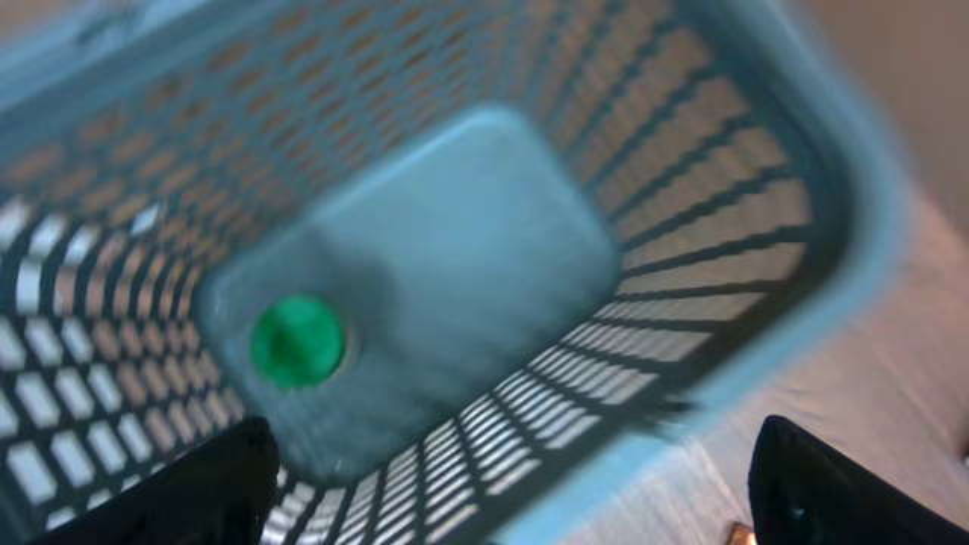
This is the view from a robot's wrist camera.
The side of the image the green lid seen at (297, 347) must move toward to reach the basket seen at (567, 182) is the right.
Vertical direction of the green lid seen at (297, 347) from the basket seen at (567, 182) in the frame: down
